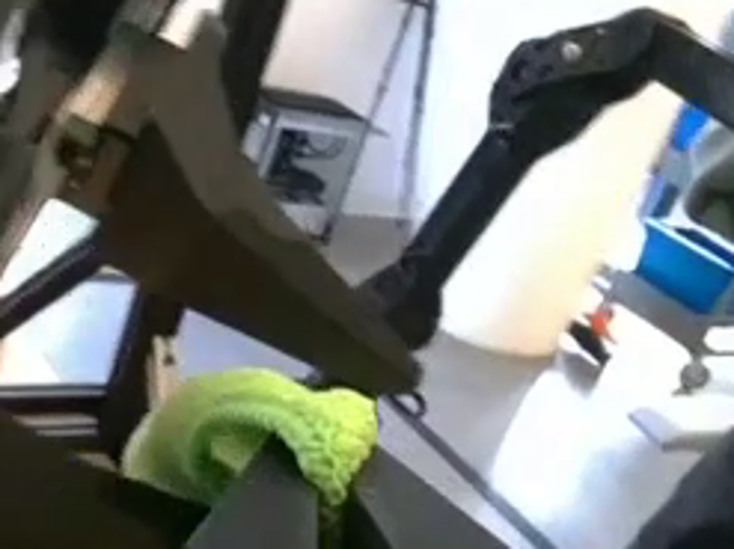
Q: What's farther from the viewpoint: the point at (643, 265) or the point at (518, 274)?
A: the point at (643, 265)
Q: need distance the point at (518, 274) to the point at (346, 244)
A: 2.0 ft
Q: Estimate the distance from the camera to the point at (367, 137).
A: 11.3 ft
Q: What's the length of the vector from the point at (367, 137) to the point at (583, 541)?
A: 5.3 ft
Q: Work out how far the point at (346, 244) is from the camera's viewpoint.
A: 11.4 ft
